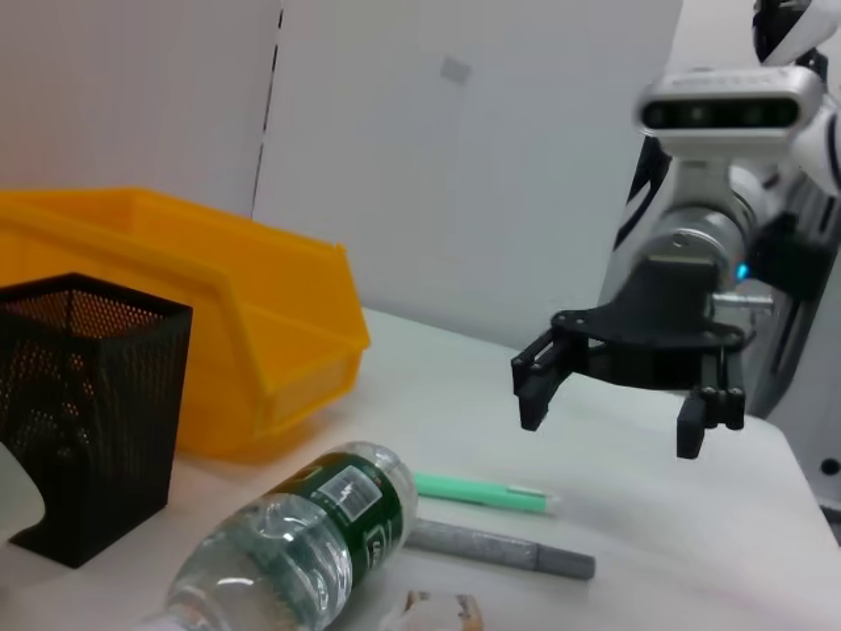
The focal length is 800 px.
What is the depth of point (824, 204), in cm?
192.0
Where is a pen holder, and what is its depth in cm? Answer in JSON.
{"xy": [92, 349], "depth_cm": 33.3}
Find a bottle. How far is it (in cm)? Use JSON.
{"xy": [279, 568], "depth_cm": 30.6}
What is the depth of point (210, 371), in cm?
46.0
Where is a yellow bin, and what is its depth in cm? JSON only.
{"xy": [279, 341], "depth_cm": 57.7}
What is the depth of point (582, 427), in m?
0.67
